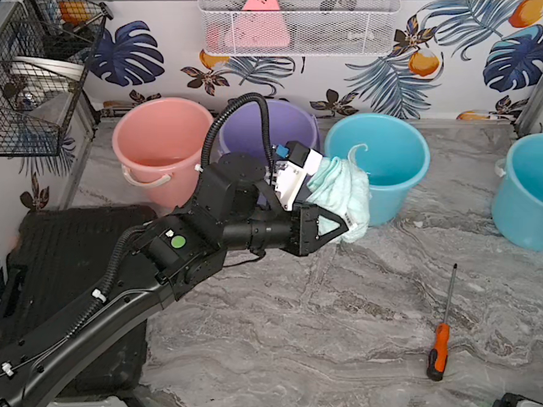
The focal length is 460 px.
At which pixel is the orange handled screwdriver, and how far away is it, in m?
(436, 366), 0.819 m
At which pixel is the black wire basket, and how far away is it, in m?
(18, 90), 0.850 m
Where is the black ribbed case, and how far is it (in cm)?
(54, 257), 89.6 cm
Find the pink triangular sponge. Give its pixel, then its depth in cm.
(259, 23), 92.4 cm
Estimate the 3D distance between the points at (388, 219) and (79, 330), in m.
0.745
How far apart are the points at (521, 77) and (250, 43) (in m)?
0.728
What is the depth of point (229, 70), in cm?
115.0
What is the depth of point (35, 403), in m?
0.386
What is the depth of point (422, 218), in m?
1.055
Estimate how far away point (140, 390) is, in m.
0.824
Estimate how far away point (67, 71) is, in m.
0.837
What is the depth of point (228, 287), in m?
0.943
